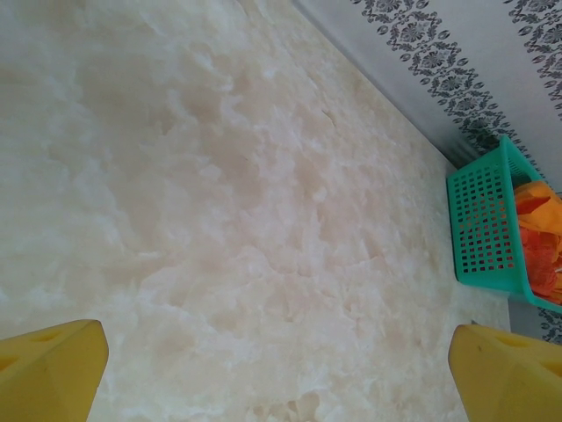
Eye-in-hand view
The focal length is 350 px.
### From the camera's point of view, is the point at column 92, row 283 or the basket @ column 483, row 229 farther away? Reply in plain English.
Between the basket @ column 483, row 229 and the point at column 92, row 283, the more distant from the lens is the basket @ column 483, row 229.

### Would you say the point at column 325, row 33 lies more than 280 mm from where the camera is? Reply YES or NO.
YES

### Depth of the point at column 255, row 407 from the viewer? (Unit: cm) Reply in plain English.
The point at column 255, row 407 lies at roughly 26.6 cm from the camera.

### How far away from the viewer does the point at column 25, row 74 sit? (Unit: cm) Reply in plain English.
The point at column 25, row 74 lies at roughly 20.7 cm from the camera.

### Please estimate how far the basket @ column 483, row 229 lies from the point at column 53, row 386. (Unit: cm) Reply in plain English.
A string stretched from the basket @ column 483, row 229 to the point at column 53, row 386 would measure 59.1 cm.

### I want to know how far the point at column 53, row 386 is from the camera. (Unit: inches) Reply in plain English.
The z-distance from the camera to the point at column 53, row 386 is 2.9 in.

